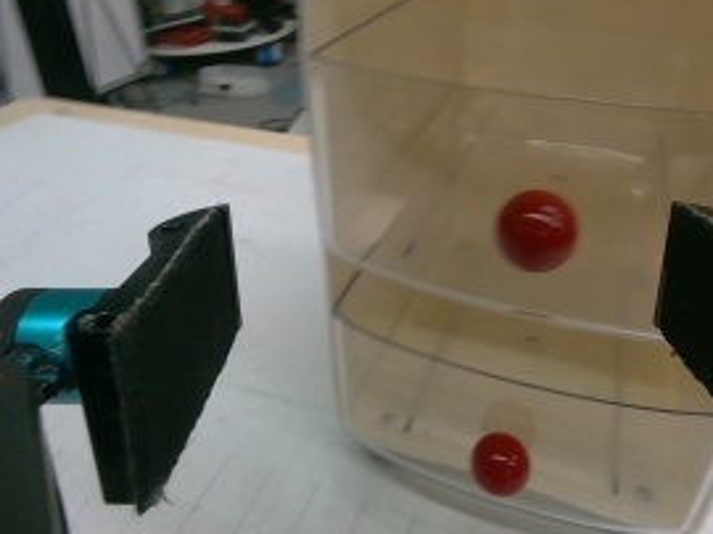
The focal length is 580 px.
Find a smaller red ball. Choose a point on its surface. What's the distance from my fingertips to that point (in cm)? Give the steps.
Where the fingertips would meet: pixel (432, 249), depth ≈ 11.2 cm
Smaller red ball: pixel (497, 461), depth ≈ 16.1 cm
Forward = object depth - fingertip depth = 16.1 - 11.2 = 4.9 cm
Right of the fingertips ≈ 2.2 cm
Down from the fingertips ≈ 6.2 cm
Total distance = √(forward² + right² + down²) = √(4.9² + 2.2² + 6.2²) = 8.2 cm
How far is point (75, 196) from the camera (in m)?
0.414
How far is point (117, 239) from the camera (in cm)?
36.5
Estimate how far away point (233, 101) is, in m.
2.224
